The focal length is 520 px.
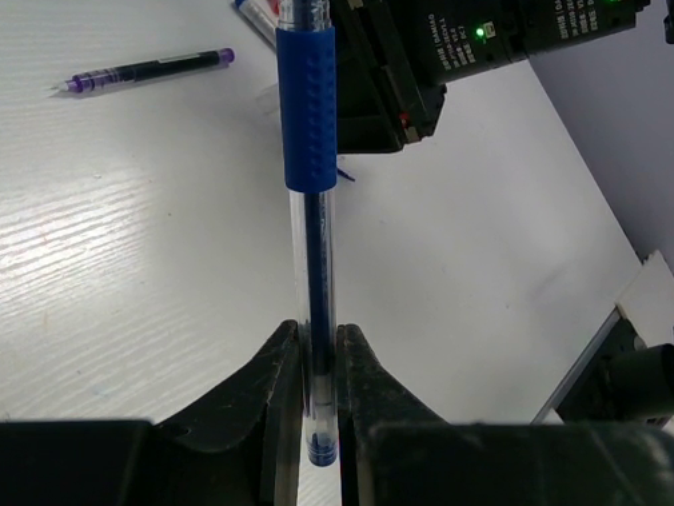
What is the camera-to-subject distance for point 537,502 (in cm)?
3.0

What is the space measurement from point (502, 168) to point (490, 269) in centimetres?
13.0

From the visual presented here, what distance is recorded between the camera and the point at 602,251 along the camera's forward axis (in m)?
0.605

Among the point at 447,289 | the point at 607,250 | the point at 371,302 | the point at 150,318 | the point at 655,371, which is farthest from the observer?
the point at 607,250

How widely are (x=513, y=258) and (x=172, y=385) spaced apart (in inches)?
13.31

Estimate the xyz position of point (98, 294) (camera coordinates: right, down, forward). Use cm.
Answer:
(-11.2, 2.0, 24.5)

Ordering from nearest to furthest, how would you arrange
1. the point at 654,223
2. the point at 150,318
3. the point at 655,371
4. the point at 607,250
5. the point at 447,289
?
the point at 150,318, the point at 447,289, the point at 655,371, the point at 607,250, the point at 654,223

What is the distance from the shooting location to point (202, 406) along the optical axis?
86mm

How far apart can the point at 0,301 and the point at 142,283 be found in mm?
61

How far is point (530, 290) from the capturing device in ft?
1.564

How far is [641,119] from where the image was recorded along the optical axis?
2.175 ft

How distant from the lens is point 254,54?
37.1 centimetres

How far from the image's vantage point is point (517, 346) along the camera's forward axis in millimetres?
433

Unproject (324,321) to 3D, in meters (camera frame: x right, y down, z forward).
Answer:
(-0.003, 0.015, 0.118)

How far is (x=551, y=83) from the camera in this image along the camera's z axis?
719 mm

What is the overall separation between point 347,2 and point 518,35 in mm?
86

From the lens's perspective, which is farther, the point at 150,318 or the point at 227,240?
the point at 227,240

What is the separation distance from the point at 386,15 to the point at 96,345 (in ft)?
0.682

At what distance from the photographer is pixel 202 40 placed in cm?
34.6

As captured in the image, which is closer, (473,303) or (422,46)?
(422,46)

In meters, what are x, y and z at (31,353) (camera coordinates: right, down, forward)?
(-0.129, 0.042, 0.219)

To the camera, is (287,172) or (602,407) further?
(602,407)

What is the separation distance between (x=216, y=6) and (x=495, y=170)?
298 millimetres
